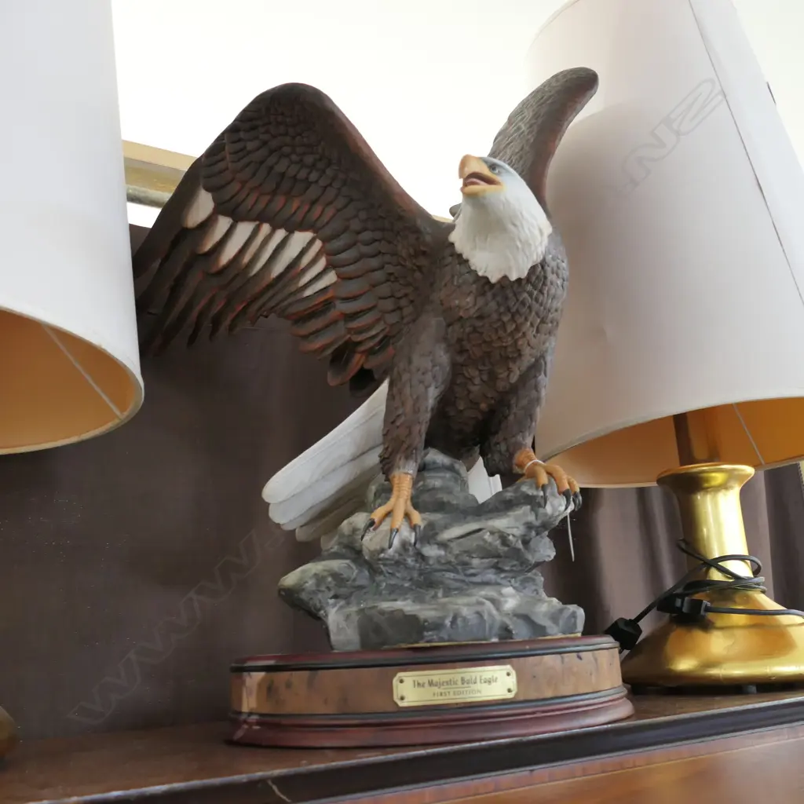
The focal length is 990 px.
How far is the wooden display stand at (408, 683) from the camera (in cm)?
79.6
